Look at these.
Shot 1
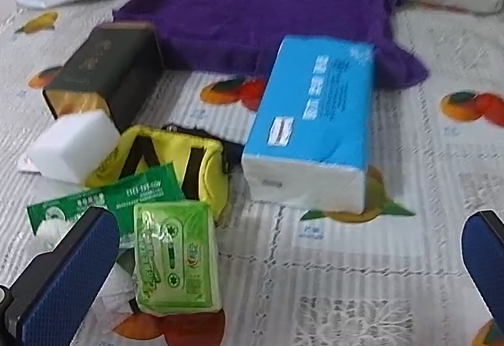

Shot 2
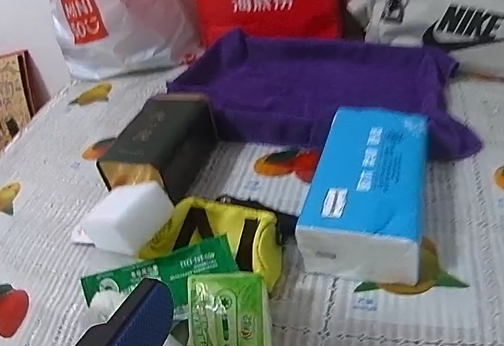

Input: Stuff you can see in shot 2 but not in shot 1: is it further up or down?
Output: up
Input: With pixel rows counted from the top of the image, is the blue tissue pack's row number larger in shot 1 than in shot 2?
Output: no
